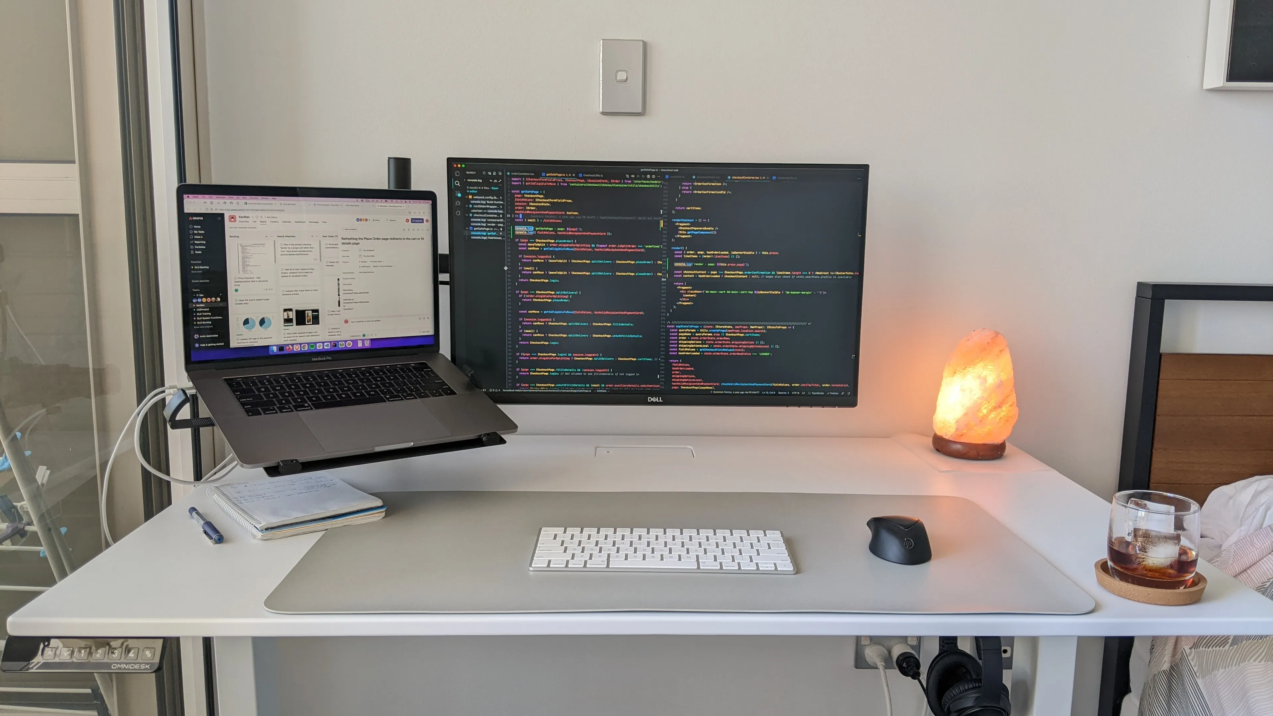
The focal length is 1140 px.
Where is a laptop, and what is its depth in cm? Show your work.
Pixel: (320, 323)
Endpoints: (180, 187), (447, 442)
Size in pixels = √((447 − 180)² + (442 − 187)²) = 369 px
Actual size ≈ 46.7 cm
Depth = focal length × actual size ÷ size in pixels = 1140 × 46.7 ÷ 369 = 144.3 cm
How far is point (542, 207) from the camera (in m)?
1.512
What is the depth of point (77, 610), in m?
1.093
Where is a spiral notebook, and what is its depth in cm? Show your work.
Pixel: (295, 505)
Endpoints: (213, 501), (383, 506)
Size in pixels = √((383 − 213)² + (506 − 501)²) = 170 px
Actual size ≈ 19.9 cm
Depth = focal length × actual size ÷ size in pixels = 1140 × 19.9 ÷ 170 = 133.4 cm
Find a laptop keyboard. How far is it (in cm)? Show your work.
Pixel: (335, 389)
Endpoints: (236, 394), (445, 381)
Size in pixels = √((445 − 236)² + (394 − 381)²) = 209 px
Actual size ≈ 26.5 cm
Depth = focal length × actual size ÷ size in pixels = 1140 × 26.5 ÷ 209 = 144.5 cm
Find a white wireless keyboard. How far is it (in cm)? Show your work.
Pixel: (661, 551)
Endpoints: (536, 548), (788, 553)
Size in pixels = √((788 − 536)² + (553 − 548)²) = 252 px
Actual size ≈ 27.1 cm
Depth = focal length × actual size ÷ size in pixels = 1140 × 27.1 ÷ 252 = 122.6 cm
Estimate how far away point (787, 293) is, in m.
1.544
